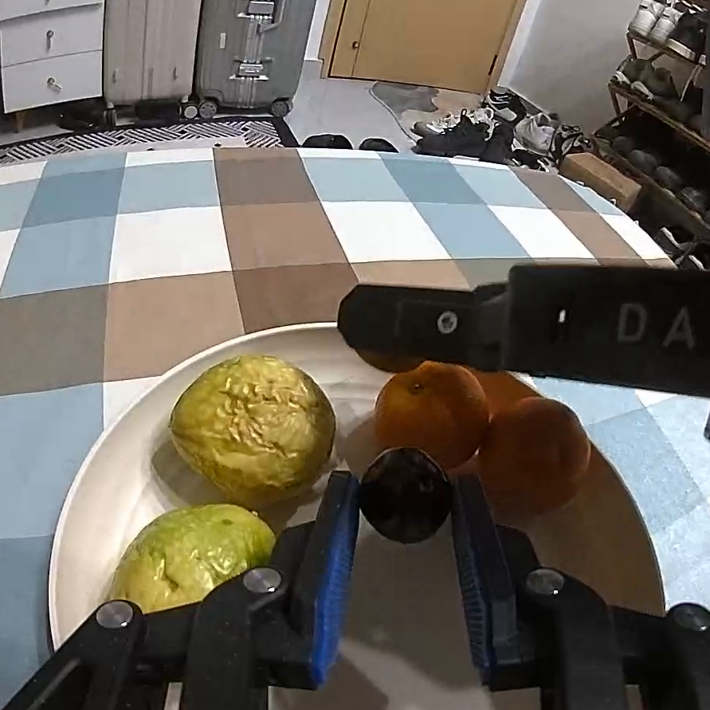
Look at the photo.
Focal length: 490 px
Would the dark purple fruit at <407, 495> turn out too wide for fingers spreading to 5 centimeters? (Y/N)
N
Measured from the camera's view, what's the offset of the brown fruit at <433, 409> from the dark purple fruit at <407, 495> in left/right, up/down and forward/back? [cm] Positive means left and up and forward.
-0.9, +1.7, +4.4
